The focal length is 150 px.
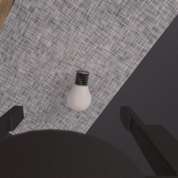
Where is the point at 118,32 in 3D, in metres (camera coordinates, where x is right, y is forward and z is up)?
(0.056, 0.281, 0.108)

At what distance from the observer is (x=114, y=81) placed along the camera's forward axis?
1.011 ft

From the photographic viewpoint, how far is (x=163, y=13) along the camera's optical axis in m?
0.28

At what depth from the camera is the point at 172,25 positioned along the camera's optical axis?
0.28 metres

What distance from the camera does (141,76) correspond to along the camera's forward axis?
309mm

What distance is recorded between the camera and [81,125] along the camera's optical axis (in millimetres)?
335

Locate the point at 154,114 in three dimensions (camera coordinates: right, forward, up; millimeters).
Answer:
(149, 336, -58)

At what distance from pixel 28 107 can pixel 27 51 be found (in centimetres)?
12.2

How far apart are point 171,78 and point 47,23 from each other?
0.27 metres

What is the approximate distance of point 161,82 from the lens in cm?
31.4

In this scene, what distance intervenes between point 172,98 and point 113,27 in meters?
0.20

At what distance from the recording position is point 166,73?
12.16 inches

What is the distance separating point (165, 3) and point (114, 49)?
0.12 metres

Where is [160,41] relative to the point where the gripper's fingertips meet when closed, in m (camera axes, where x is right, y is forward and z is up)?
(0.158, 0.136, 0.118)

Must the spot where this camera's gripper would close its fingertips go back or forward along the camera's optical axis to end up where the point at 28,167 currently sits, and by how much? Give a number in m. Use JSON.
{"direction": "back", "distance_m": 0.122}

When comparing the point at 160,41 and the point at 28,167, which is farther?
the point at 160,41

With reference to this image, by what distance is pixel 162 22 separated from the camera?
27.9cm

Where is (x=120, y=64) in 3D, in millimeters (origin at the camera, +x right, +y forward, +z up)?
(64, 298, 51)

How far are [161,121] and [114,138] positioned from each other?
4.54 inches

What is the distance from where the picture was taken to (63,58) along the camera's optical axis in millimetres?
290

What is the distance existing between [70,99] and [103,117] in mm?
103
